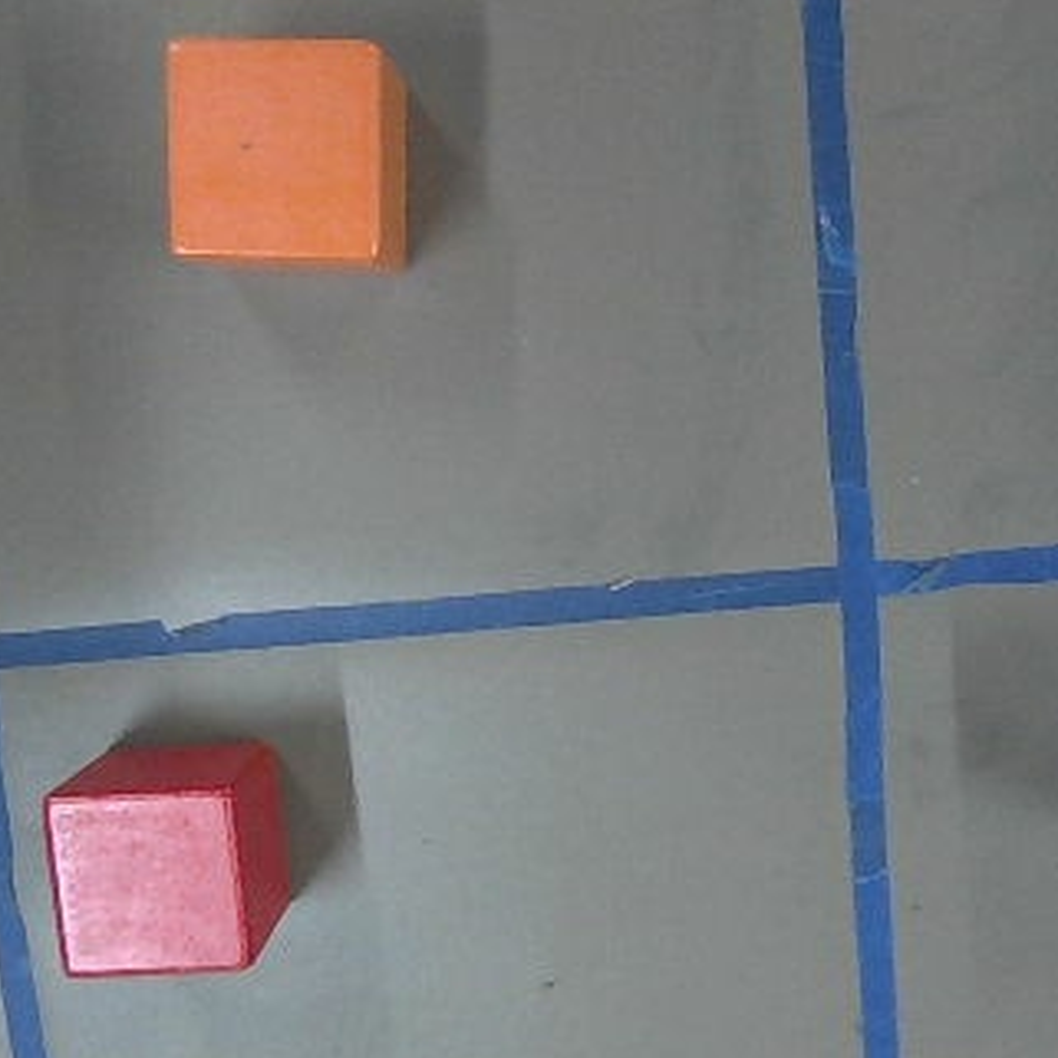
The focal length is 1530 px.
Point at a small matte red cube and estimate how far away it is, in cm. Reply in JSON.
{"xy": [169, 845], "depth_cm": 38.2}
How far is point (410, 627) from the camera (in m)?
0.421
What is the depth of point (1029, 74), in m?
0.389
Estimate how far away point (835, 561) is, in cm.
41.4
